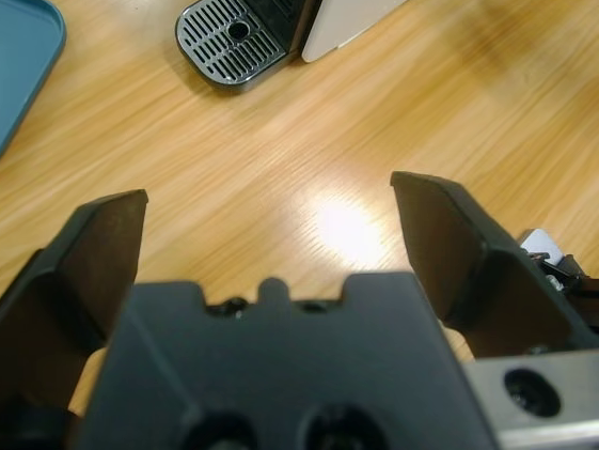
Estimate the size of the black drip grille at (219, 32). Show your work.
True span ~ 8.1 cm
Edges: (195, 3), (253, 75)
Span in pixels = sqrt((253 - 195)**2 + (75 - 3)**2) = 92 px
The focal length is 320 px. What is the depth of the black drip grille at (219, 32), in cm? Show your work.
Distance from the camera = focal length * true span / span in pixels = 320 * 8.1 / 92 = 28.2 cm
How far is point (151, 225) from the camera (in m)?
0.268
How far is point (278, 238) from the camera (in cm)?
28.2
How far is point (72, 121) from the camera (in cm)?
26.9
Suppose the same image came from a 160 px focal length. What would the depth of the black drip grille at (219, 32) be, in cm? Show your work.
Distance from the camera = focal length * true span / span in pixels = 160 * 8.1 / 92 = 14.1 cm
